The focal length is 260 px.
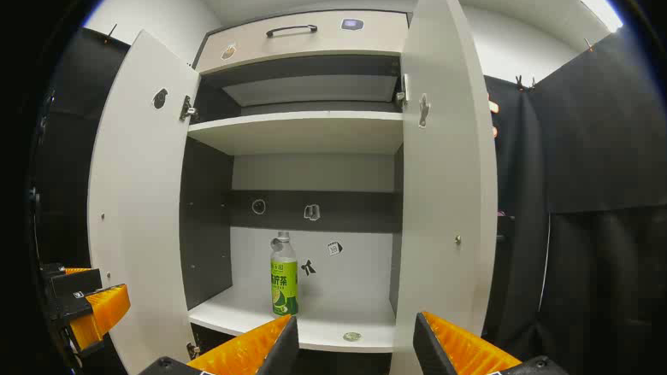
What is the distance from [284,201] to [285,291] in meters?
0.273

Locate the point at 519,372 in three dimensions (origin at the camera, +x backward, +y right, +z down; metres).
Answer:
(-0.049, 0.070, 0.074)

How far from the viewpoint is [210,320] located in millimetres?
402

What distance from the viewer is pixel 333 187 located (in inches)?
26.31

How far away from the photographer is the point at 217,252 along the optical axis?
58.5cm

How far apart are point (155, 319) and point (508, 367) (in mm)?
513

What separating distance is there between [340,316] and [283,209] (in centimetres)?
33.8

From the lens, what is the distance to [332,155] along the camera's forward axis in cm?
68.1

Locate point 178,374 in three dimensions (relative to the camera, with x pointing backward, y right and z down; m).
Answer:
(-0.055, -0.063, 0.074)

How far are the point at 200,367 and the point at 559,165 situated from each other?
1347 mm

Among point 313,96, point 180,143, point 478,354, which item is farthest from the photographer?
point 313,96

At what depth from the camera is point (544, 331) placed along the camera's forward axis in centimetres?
70.2

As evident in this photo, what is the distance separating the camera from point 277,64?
0.499m

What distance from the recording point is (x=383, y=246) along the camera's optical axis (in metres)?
0.633

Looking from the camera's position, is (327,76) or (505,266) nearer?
(327,76)

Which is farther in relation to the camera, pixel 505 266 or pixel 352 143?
pixel 505 266

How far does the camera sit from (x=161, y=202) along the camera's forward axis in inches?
16.15
